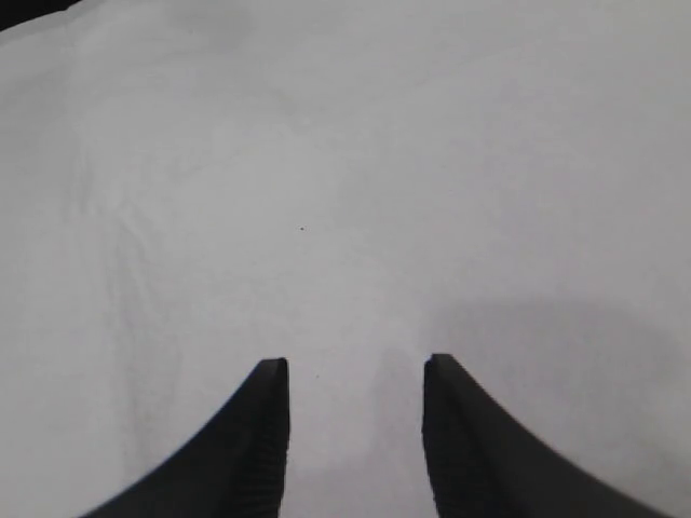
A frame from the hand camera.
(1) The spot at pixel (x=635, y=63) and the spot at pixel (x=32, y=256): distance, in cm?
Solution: About 35.0 centimetres
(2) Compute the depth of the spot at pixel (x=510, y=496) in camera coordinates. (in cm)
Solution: About 6.9 centimetres
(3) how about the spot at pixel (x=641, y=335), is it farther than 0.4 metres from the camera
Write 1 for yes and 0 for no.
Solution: 0
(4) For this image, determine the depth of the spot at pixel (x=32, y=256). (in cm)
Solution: About 28.8 centimetres
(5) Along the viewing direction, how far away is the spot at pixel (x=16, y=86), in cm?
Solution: About 40.2 centimetres
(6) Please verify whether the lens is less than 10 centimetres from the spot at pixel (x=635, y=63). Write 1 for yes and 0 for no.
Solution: 0
